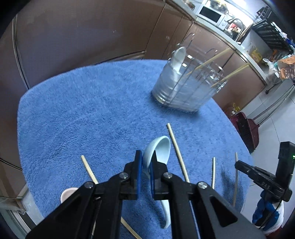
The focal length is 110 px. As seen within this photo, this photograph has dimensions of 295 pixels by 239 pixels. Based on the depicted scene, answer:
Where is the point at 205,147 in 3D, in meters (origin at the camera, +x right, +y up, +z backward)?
(0.140, -0.057, -0.239)

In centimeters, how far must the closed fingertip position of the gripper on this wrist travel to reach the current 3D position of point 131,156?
5.5

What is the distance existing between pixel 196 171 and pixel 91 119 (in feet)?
0.74

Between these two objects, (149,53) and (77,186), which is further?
(149,53)

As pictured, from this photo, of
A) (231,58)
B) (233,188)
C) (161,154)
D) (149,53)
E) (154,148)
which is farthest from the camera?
(231,58)

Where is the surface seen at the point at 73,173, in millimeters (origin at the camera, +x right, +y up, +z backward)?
(-106, -74, -130)

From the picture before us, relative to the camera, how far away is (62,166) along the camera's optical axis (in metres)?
0.13

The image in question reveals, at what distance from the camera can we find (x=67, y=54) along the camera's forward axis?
0.688 feet

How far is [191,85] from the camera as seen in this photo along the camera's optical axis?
0.20m

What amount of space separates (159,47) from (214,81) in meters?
0.59

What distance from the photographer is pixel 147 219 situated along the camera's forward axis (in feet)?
0.42

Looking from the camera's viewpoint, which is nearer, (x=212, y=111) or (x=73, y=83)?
(x=73, y=83)

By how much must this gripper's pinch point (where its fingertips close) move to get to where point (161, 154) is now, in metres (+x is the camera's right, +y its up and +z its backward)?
(0.019, -0.002, -0.003)

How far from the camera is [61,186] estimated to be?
4.40 inches

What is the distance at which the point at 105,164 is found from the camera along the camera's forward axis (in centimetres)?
15.7

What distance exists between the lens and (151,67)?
34.7 centimetres

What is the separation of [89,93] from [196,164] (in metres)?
0.27

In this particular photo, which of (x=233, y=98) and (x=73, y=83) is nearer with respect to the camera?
(x=73, y=83)

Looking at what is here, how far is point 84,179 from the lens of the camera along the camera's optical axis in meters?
0.13

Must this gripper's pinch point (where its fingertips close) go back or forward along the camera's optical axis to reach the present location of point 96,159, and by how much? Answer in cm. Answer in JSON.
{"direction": "forward", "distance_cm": 2.5}

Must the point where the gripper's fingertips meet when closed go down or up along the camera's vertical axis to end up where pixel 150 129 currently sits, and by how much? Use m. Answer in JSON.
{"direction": "up", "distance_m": 0.023}

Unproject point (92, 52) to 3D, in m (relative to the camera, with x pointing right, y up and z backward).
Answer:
(-0.172, 0.231, -0.284)

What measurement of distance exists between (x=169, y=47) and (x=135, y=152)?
0.89 metres

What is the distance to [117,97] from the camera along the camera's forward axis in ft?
0.76

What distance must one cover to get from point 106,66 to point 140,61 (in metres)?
0.13

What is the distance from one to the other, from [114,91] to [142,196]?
215 mm

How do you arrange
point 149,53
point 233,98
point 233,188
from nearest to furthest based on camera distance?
point 233,188 → point 149,53 → point 233,98
